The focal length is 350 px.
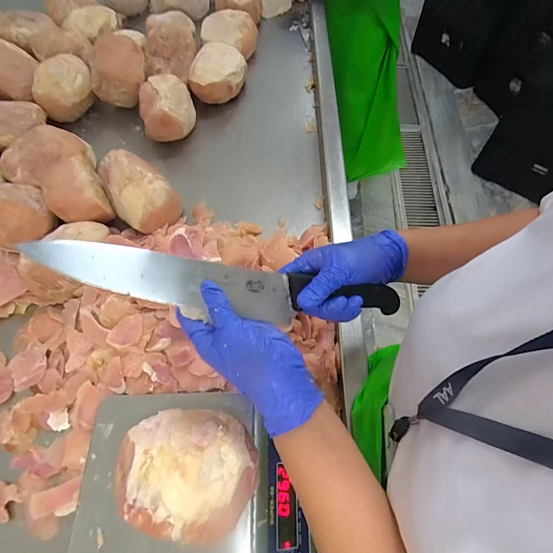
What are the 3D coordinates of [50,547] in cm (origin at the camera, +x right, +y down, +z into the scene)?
(-28.5, 34.2, 44.1)

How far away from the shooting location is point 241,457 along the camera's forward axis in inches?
12.20

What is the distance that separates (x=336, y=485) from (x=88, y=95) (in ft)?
3.029

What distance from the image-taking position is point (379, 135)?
139.0cm

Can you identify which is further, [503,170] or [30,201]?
[503,170]

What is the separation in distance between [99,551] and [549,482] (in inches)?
15.56

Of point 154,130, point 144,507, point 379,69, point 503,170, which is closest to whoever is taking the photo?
point 144,507

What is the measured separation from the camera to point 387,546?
0.851 ft

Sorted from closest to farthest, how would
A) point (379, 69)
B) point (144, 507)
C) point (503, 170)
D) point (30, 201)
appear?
point (144, 507) < point (30, 201) < point (379, 69) < point (503, 170)

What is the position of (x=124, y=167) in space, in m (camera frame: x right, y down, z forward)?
(-0.262, -0.188, 0.602)

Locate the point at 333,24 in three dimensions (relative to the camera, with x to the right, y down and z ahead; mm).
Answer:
(170, -752, 1042)

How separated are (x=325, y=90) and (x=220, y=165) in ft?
0.947

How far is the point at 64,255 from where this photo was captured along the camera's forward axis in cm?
28.5

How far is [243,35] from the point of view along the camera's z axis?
0.869 m

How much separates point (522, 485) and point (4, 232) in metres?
0.725

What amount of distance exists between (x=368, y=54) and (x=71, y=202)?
3.188ft

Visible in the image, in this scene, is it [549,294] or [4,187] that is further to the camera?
[4,187]

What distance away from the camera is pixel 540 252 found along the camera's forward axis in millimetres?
234

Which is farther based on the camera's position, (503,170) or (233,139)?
(503,170)

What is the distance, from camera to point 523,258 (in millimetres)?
244

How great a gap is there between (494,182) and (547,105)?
39.3 centimetres

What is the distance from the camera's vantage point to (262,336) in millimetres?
299

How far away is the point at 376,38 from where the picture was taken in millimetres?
1019
